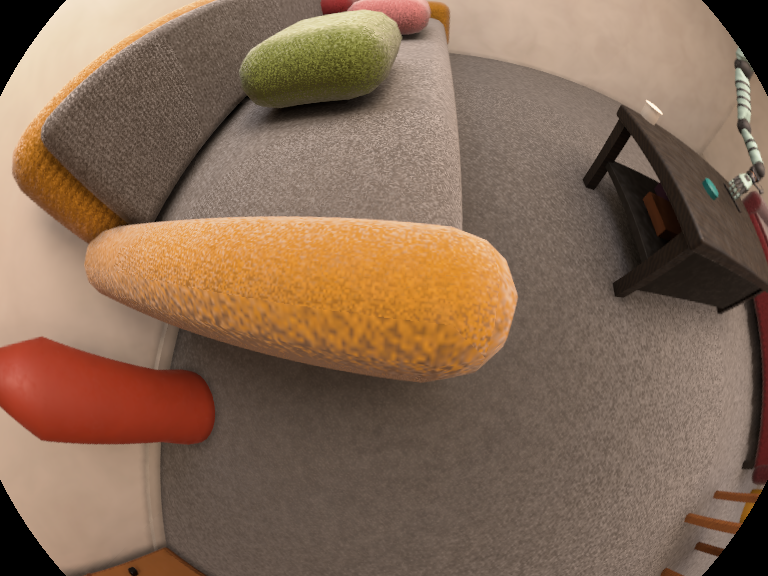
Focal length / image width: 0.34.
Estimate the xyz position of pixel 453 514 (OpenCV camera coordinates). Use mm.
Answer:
(216, 705, 566)

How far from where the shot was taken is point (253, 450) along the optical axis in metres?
0.685

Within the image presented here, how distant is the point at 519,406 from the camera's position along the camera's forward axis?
67.9cm

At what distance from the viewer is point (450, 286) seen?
217 millimetres

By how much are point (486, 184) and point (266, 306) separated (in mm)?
1061

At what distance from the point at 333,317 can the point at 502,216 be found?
0.934 meters

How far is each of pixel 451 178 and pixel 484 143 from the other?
905 millimetres

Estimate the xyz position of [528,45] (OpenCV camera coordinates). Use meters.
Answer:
(1.361, -2.283, 1.383)

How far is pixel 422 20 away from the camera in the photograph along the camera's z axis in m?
0.712

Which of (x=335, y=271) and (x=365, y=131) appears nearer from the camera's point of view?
(x=335, y=271)

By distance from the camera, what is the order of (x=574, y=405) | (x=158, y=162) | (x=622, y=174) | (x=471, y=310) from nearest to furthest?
(x=471, y=310) → (x=158, y=162) → (x=574, y=405) → (x=622, y=174)

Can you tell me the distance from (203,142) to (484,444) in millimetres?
1246

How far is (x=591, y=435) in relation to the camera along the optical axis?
0.595m

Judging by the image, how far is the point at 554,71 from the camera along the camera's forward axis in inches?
60.21

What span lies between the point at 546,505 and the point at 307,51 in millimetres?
1446

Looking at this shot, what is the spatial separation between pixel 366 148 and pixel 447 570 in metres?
1.265

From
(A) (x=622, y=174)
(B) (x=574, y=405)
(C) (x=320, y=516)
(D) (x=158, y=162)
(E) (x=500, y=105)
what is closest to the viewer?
(D) (x=158, y=162)

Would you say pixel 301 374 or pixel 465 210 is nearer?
pixel 301 374

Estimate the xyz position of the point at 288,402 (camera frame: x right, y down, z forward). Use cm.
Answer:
(-31.1, 37.2, 74.6)

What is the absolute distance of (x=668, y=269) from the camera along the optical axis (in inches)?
19.55

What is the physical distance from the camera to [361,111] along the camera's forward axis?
0.555m

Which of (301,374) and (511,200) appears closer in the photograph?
(301,374)

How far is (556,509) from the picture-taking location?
0.510 meters
